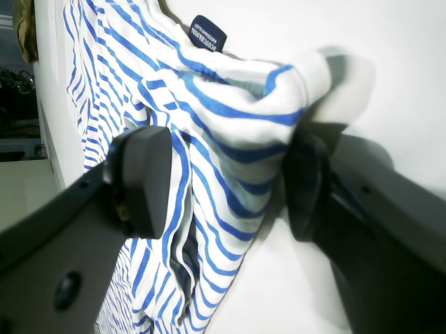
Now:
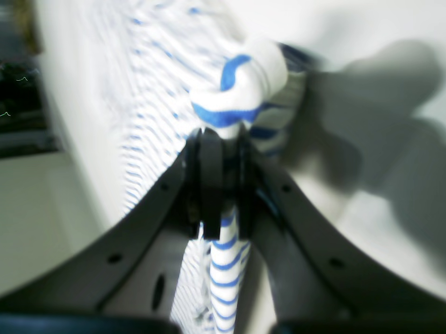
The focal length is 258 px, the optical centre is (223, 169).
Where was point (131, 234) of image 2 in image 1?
on the gripper
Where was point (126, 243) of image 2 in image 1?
on the gripper
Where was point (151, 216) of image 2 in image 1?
on the gripper
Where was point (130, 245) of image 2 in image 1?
on the gripper
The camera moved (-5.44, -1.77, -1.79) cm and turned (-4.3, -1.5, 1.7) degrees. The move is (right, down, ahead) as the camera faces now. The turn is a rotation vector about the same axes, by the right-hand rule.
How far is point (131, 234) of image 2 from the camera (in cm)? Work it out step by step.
In image 1: it moves with the camera, so can't triangulate
Depth ~ 6.5 cm
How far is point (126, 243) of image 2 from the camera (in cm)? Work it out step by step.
In image 1: it moves with the camera, so can't triangulate
Depth ~ 6.2 cm
